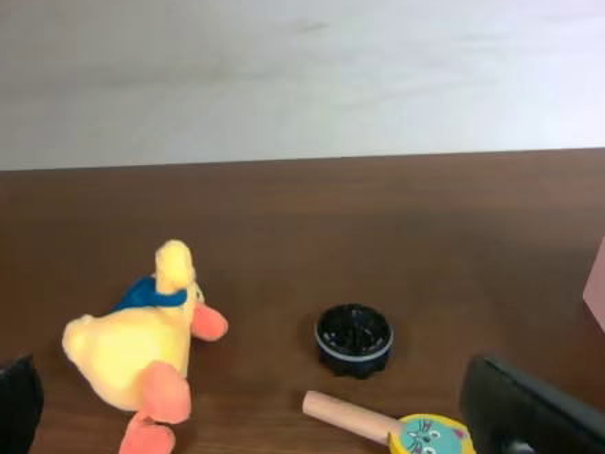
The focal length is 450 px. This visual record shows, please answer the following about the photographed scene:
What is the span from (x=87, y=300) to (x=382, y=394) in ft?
0.87

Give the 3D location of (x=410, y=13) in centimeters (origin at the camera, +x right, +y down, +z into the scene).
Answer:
(12.4, -24.9, 52.9)

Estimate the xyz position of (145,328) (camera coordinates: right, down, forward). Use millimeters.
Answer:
(-98, 63, 269)

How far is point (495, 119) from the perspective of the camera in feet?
1.93

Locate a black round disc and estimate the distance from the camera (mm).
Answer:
(354, 337), 309 mm

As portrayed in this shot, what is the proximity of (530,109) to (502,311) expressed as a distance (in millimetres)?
334

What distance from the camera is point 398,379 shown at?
30.5 cm

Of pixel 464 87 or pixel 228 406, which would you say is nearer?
pixel 228 406

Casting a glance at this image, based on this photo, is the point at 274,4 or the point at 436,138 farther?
the point at 436,138

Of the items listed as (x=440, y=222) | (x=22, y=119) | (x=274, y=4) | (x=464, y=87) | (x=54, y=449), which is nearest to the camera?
(x=54, y=449)

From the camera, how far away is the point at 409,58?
1.822 ft

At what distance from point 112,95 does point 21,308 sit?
335 mm

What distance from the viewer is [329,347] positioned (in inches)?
12.00

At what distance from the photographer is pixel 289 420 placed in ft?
0.92

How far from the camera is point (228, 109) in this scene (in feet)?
1.95

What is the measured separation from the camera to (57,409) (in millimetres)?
288

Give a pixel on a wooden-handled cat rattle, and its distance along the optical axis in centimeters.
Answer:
[404,434], 25.1 centimeters

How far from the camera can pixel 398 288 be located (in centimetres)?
38.5

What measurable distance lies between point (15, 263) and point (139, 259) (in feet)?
0.45

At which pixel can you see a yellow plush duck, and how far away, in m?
(143, 358), 0.259 m
